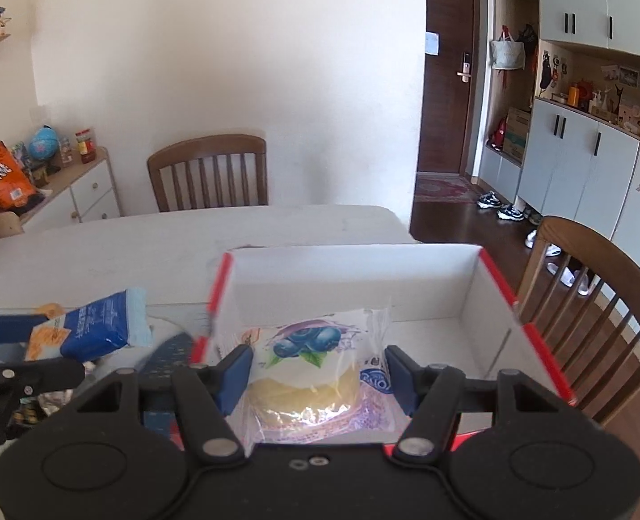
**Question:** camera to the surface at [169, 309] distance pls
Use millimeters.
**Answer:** About 418 millimeters from the camera.

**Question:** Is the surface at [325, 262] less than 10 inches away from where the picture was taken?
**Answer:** no

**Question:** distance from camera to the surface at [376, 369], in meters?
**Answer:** It's 0.123 meters away.

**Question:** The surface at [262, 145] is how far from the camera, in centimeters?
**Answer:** Estimated at 113.9 centimeters.

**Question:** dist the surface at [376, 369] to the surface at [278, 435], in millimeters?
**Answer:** roughly 46 millimeters

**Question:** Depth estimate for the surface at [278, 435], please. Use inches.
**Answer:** Somewhere near 4.5 inches.

